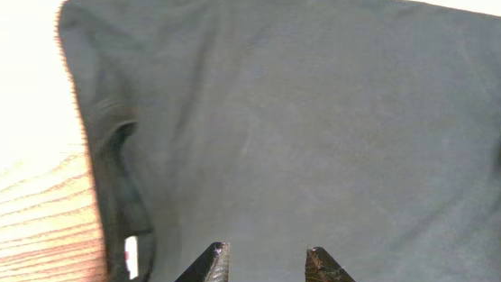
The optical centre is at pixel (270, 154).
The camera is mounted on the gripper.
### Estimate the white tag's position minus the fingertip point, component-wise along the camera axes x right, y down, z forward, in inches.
-4.5, 1.6, 5.7

